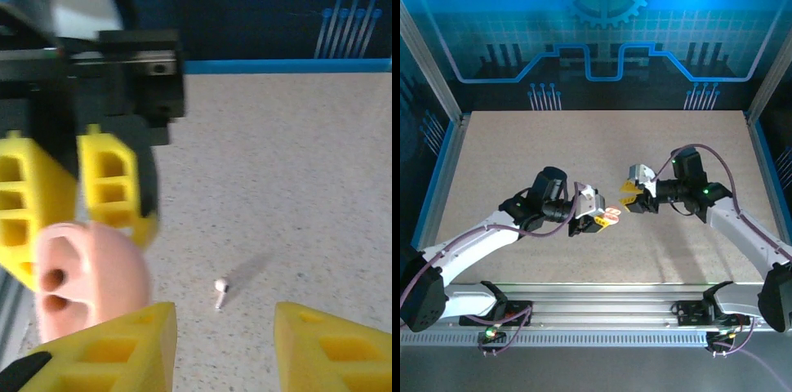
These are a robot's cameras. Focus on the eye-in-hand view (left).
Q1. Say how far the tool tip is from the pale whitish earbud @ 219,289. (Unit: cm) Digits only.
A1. 24

